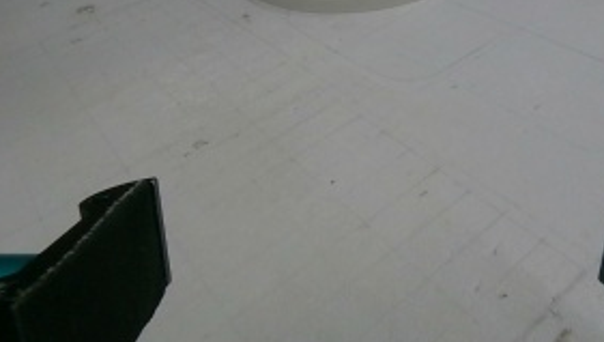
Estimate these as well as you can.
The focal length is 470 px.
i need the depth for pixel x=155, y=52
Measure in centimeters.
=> 35.1 cm
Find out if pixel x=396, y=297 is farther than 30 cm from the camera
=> nope
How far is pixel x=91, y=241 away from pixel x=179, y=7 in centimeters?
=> 36.8 cm
